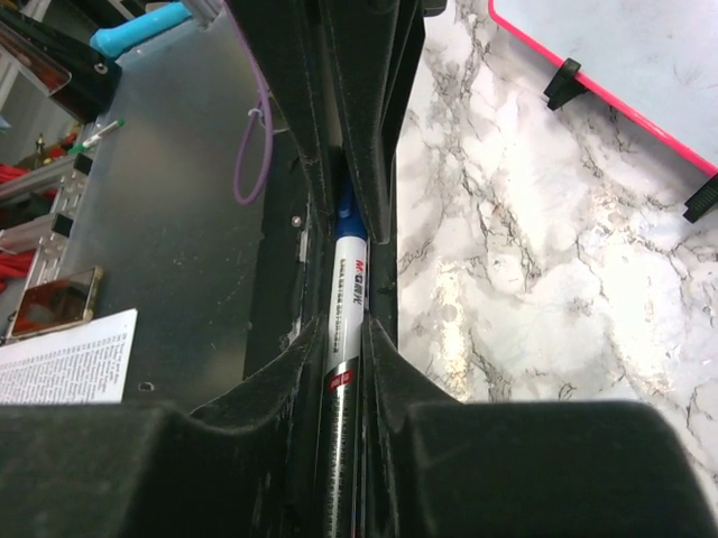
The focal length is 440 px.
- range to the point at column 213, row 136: 23.5 in.
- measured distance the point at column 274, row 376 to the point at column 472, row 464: 2.6 in.
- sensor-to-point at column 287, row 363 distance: 3.9 in.
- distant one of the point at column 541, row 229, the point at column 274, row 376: The point at column 541, row 229.
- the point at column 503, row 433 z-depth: 1.2 in.
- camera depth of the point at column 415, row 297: 14.8 in.
